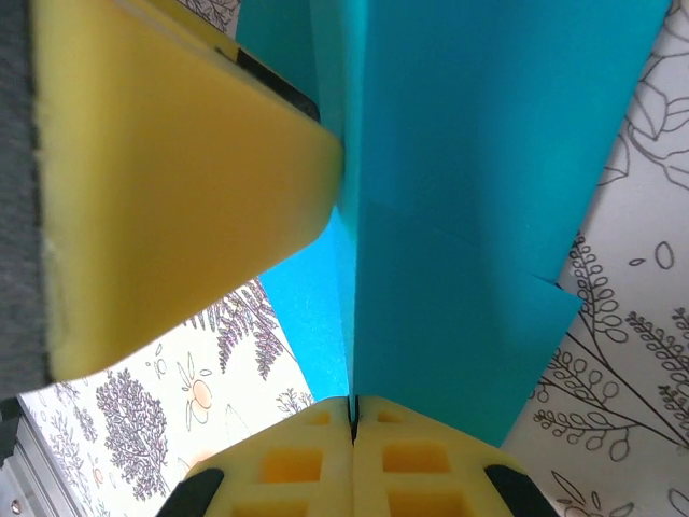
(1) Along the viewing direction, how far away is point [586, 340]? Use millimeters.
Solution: About 78 millimeters from the camera.
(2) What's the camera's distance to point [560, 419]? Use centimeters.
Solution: Close to 8.3 centimeters.
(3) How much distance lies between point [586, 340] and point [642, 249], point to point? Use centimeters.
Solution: I'd say 1.9 centimeters.
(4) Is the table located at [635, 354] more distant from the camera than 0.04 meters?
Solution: yes
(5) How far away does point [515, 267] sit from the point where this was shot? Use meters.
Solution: 0.081 meters from the camera.
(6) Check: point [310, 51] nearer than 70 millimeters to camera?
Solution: no
